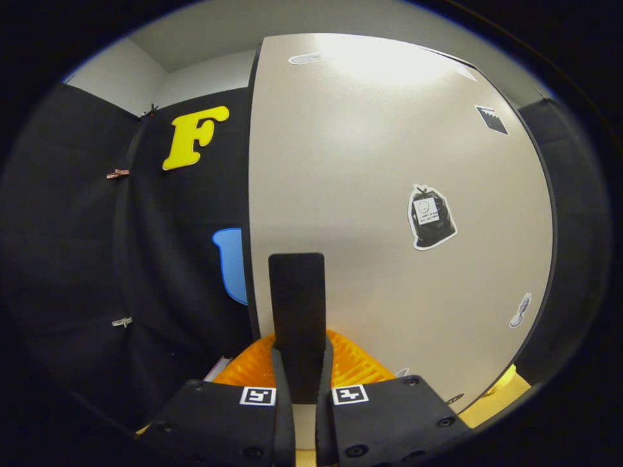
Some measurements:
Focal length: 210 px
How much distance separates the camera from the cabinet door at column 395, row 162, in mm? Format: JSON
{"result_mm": 139}
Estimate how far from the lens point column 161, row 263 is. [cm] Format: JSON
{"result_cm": 57.6}
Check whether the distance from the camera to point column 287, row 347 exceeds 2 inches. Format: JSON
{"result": true}
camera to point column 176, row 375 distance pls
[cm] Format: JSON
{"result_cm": 55.8}
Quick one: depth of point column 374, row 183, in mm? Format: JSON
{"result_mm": 140}
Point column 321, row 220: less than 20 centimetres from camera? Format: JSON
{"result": true}
